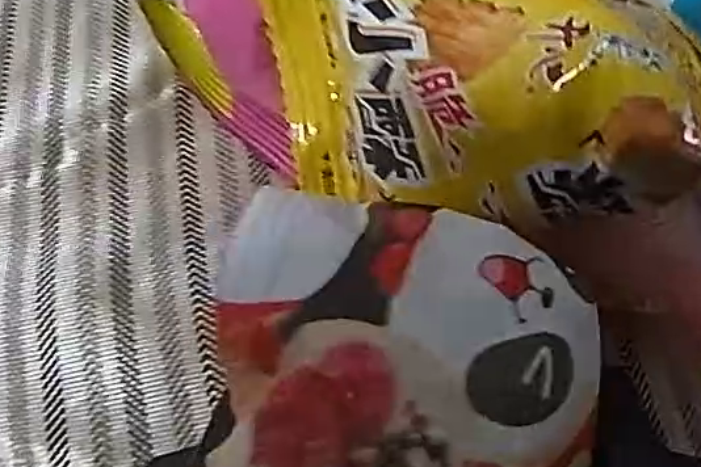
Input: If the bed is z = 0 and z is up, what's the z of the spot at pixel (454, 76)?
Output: 6.6 cm
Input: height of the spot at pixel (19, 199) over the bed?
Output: 0.0 cm
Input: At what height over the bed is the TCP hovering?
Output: 1.7 cm
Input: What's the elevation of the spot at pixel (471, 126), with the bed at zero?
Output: 6.3 cm
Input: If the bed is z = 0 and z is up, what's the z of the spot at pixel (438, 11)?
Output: 6.7 cm
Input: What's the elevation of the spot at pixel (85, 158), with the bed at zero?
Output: 0.0 cm
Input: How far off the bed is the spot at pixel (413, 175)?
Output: 5.7 cm
